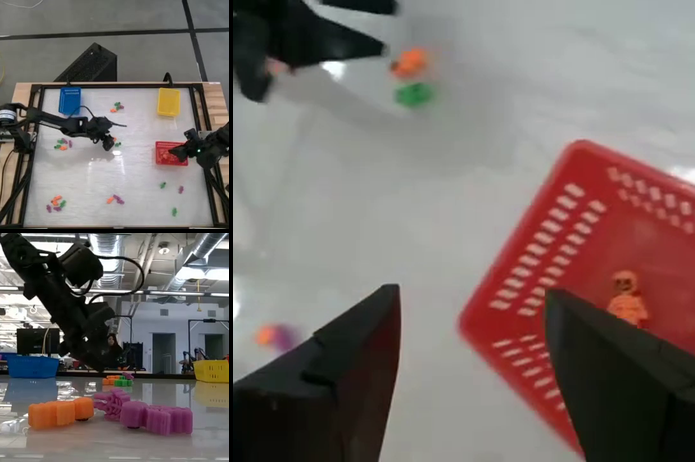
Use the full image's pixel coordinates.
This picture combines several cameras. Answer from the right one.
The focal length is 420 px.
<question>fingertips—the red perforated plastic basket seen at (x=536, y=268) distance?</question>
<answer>About 110mm.</answer>
